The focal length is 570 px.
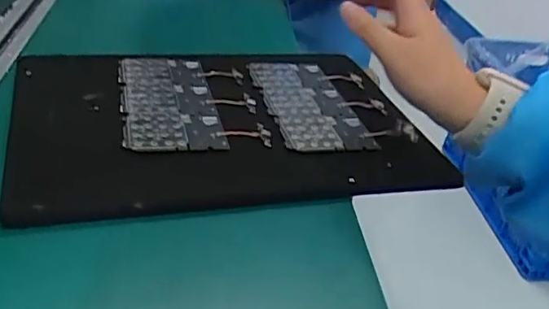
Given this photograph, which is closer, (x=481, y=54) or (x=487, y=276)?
(x=487, y=276)

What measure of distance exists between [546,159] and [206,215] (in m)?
0.23

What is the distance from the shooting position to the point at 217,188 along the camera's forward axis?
1.362 feet

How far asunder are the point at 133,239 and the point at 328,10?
572 millimetres

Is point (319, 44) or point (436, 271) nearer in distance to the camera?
point (436, 271)

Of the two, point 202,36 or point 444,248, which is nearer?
point 444,248

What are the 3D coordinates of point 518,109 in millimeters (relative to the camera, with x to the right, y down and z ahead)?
(155, -29, 365)

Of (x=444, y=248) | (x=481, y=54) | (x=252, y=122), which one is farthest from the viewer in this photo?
(x=481, y=54)

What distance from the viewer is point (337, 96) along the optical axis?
53.9 cm

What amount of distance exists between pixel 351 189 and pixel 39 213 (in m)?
0.22

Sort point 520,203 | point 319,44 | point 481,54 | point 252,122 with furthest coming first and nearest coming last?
point 481,54
point 319,44
point 252,122
point 520,203

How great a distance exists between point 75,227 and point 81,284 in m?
0.04

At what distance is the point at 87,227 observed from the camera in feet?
1.23

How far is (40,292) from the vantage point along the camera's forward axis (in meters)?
0.39

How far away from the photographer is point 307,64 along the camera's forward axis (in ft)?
1.94

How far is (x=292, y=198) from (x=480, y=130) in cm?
13.9

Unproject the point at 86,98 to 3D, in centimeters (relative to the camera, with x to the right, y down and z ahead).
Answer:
(-15.9, -4.7, 48.4)

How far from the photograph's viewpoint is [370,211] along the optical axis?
0.50 metres

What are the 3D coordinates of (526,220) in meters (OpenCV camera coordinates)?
(0.168, 0.044, 0.381)

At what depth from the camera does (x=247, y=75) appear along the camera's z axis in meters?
0.56

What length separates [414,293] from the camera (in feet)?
1.88

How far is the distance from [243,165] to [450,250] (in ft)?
0.77

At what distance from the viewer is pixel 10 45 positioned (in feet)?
1.84
